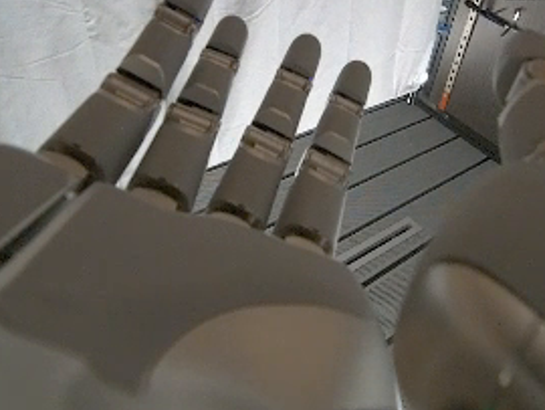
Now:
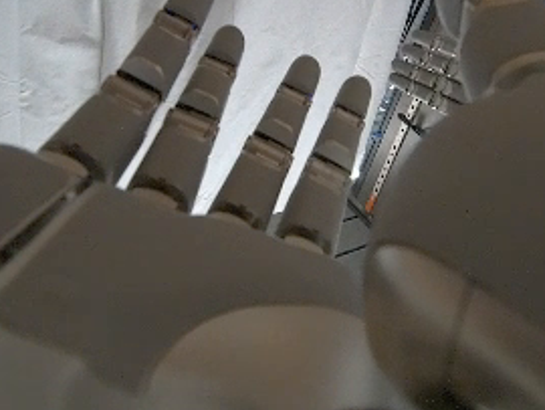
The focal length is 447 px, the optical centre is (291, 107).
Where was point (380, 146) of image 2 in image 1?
[449, 39]
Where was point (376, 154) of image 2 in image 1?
[445, 48]
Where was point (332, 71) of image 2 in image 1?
out of view
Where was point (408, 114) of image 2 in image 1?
out of view
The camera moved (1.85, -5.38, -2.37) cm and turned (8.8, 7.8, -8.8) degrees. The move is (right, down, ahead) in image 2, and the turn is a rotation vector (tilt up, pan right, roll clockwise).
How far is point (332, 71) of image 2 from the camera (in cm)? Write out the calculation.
Match in image 1: out of view, so can't triangulate
Depth by eye ≈ 113.6 cm
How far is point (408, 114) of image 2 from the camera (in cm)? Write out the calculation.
Match in image 1: out of view, so can't triangulate
Depth by eye ≈ 238.4 cm
